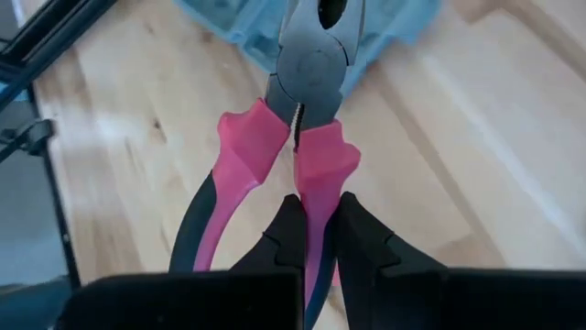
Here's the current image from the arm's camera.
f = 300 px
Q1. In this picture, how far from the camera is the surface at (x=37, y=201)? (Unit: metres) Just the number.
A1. 0.414

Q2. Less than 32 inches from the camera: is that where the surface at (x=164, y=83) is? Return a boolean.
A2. True

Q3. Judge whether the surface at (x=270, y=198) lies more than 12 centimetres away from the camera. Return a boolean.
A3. True

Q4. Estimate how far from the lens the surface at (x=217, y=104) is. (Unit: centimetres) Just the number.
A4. 32.3

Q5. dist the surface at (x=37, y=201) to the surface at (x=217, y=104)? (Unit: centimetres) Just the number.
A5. 31.4

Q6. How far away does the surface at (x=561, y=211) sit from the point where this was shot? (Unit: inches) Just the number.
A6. 8.0

